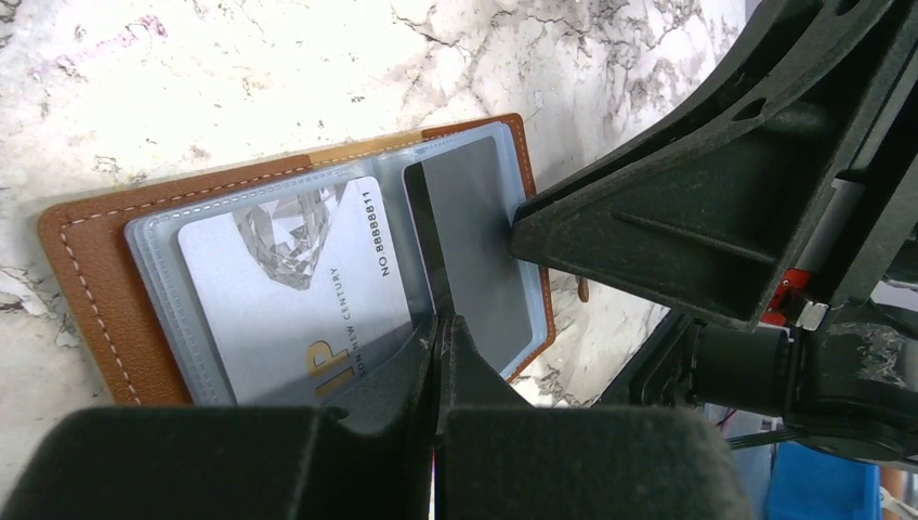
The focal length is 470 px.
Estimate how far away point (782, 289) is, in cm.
14.6
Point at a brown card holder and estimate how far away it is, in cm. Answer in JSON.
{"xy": [81, 226], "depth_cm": 8.8}
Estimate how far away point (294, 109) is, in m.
0.12
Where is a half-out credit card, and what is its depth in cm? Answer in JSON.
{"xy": [291, 262], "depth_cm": 11.5}
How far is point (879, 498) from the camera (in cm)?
62.1
